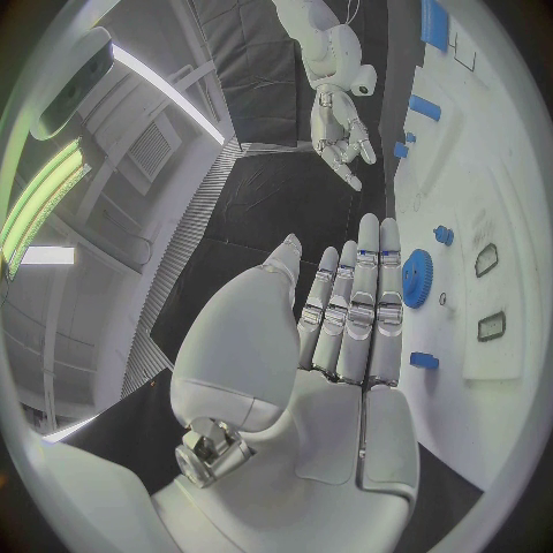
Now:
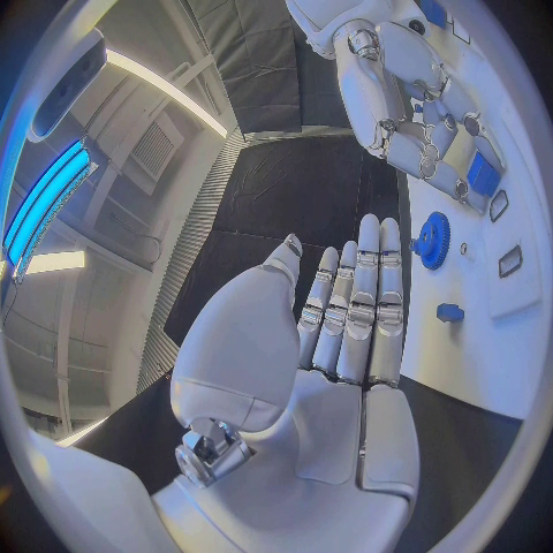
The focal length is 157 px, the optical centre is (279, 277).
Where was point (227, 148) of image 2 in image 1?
[223, 156]
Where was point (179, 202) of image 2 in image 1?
[172, 205]
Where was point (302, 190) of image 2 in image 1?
[294, 205]
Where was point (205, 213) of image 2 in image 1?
[198, 219]
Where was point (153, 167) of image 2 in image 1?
[149, 168]
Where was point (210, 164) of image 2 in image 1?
[205, 170]
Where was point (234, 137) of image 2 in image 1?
[231, 145]
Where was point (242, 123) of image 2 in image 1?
[239, 133]
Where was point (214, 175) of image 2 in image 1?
[209, 182]
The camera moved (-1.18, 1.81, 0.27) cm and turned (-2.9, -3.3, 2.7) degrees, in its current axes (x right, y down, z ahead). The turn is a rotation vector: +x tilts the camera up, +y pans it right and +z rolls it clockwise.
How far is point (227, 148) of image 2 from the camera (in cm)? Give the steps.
Match in image 1: (223, 156)
Lens distortion: too large to triangulate
Depth ~ 148.3 cm
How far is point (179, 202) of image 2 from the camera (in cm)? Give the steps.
Match in image 1: (172, 205)
Lens distortion: too large to triangulate
Depth ~ 150.4 cm
